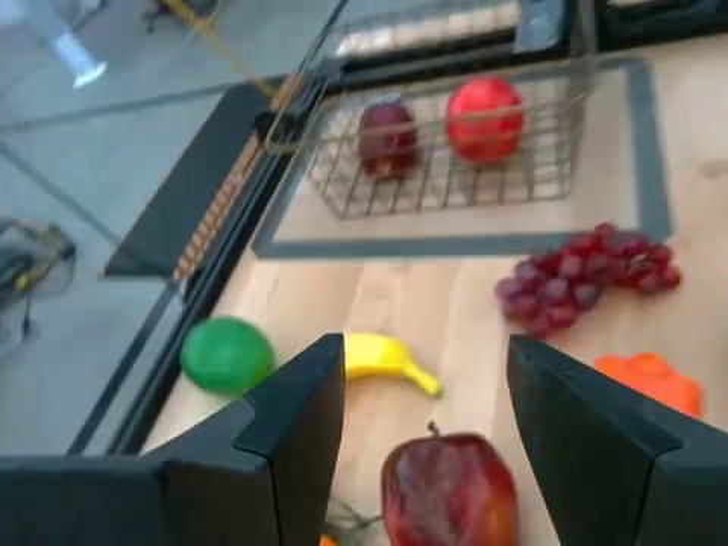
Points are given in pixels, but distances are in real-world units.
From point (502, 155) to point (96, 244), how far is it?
237.9 cm

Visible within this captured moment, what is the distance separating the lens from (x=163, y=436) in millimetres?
434

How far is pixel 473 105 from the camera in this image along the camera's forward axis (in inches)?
17.72

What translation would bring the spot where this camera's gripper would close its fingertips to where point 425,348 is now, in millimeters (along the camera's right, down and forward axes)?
(37, 41, 291)

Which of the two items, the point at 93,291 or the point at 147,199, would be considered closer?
the point at 93,291

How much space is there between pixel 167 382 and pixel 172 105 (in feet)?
10.25

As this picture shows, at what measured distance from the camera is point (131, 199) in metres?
2.55

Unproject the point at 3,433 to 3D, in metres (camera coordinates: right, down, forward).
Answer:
(-1.283, 0.571, 1.769)

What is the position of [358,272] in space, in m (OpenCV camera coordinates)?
(-0.005, -0.001, 0.480)

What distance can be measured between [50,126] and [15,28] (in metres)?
2.73

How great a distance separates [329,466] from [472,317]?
12.87 inches

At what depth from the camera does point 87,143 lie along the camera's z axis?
321.9cm

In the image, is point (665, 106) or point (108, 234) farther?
point (108, 234)

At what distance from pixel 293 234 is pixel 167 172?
231.7cm

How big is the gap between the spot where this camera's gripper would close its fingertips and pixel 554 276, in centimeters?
28.2

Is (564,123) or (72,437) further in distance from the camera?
(72,437)

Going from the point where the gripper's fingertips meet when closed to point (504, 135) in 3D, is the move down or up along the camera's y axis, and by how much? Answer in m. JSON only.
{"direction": "up", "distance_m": 0.144}

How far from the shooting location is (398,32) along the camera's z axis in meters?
0.74

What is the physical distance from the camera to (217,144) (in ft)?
8.54

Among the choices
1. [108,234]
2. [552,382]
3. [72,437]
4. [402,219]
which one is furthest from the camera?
[108,234]

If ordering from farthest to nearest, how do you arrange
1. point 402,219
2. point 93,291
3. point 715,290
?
point 93,291
point 402,219
point 715,290

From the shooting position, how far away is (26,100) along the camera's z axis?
422.5cm

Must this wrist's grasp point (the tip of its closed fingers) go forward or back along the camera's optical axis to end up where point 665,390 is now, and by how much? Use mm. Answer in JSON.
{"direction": "forward", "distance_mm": 155}

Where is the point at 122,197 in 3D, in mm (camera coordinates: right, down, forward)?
(-1261, -392, 2597)

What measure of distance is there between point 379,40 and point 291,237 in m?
0.39

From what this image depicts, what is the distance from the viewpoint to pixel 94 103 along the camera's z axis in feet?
11.99

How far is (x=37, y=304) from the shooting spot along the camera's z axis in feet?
7.31
